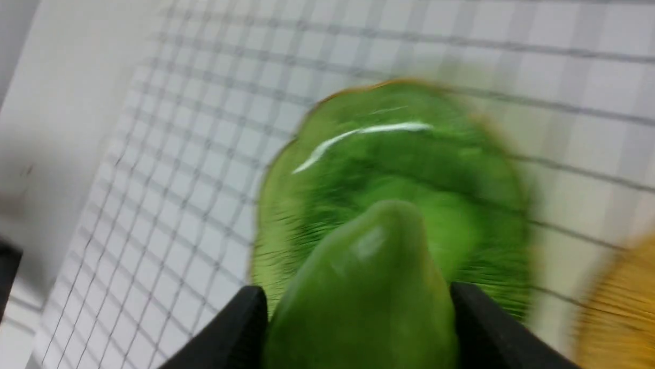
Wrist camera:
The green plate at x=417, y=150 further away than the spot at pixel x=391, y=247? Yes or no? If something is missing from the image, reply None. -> yes
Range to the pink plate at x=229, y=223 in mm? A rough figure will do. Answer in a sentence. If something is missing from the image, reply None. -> None
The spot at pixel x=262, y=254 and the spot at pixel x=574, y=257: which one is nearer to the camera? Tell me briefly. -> Should be the spot at pixel x=574, y=257.
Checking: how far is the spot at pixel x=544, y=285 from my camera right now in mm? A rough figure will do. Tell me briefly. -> Maybe 304 millimetres.
